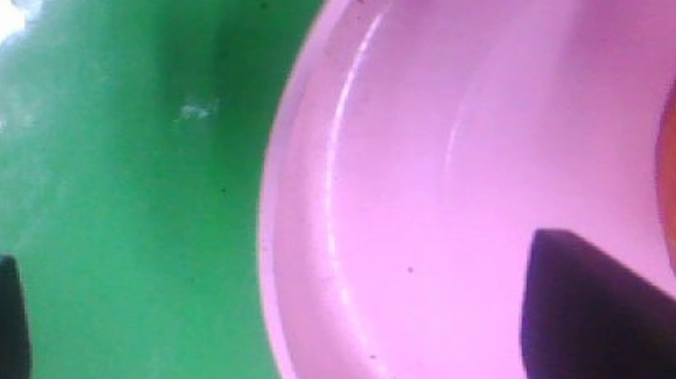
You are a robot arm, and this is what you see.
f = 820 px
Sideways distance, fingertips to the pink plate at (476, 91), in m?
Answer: With respect to the gripper tips, the lateral displacement of the pink plate at (476, 91) is 0.047 m right.
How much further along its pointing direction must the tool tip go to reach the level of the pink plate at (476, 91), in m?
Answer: To be level with the pink plate at (476, 91), the gripper must still advance 0.060 m.
